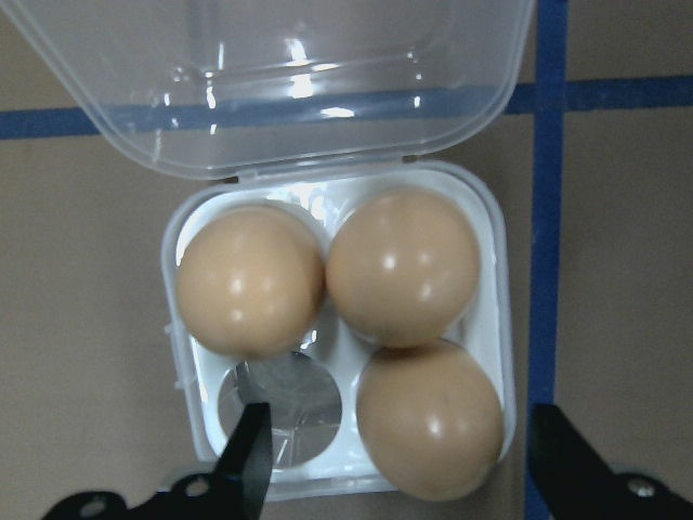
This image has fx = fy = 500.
true distance the egg at (431, 416) to the spot at (401, 40): 4.7 in.
distance camera to the egg at (431, 416): 5.3 in.
viewer distance to the spot at (443, 284): 5.0 in.
